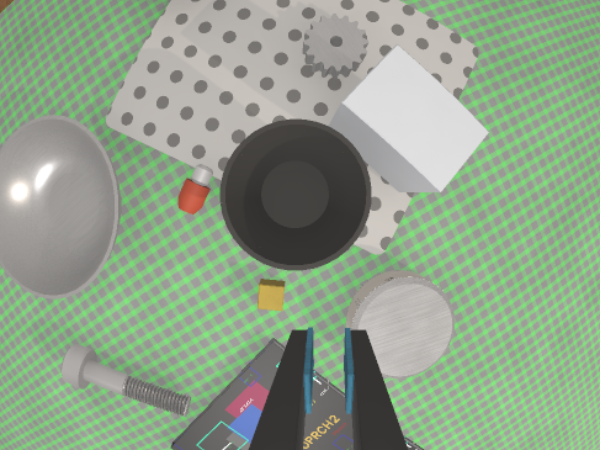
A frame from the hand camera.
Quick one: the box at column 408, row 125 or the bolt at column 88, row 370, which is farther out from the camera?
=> The bolt, by depth.
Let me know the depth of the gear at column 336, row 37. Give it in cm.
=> Its depth is about 26 centimetres.
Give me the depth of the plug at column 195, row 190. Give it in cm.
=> Its depth is about 27 centimetres.
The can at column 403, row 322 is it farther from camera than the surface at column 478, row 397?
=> no
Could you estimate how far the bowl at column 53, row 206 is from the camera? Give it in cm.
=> Approximately 28 centimetres.
